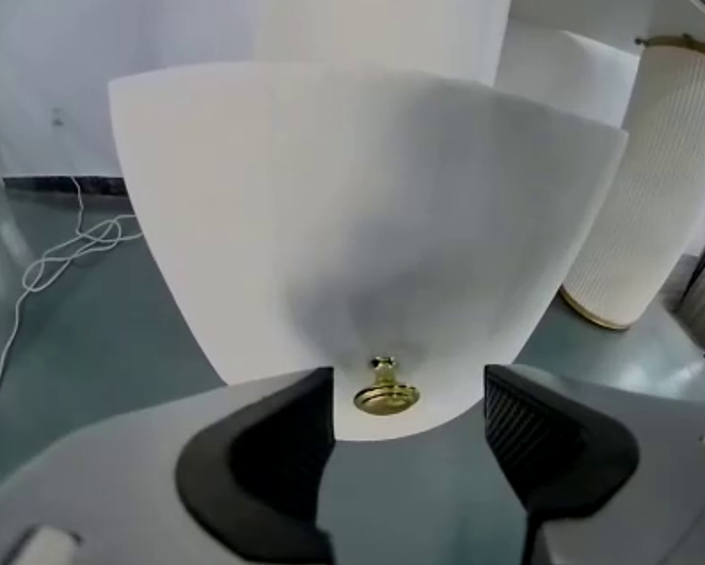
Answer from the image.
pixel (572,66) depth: 45.9 cm
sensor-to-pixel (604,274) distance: 49.8 cm
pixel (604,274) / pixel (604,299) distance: 7.3 cm
